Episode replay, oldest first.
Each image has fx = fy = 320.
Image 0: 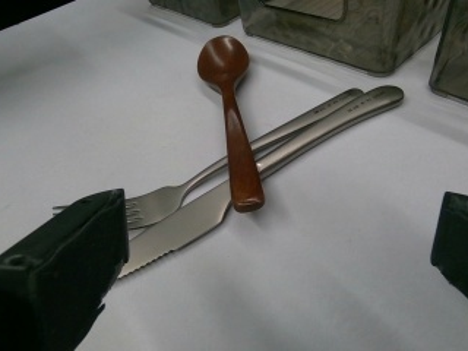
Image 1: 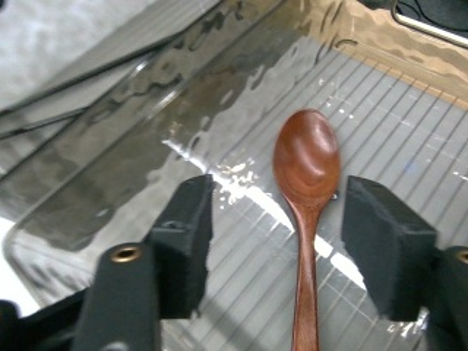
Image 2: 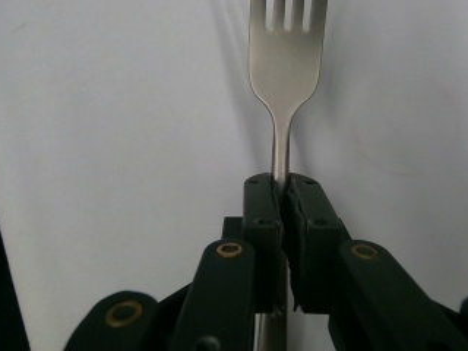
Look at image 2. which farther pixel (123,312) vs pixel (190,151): Pixel (190,151)
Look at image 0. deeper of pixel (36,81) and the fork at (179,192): Pixel (36,81)
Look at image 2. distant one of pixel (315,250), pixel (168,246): Pixel (168,246)
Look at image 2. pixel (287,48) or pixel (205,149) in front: Pixel (287,48)
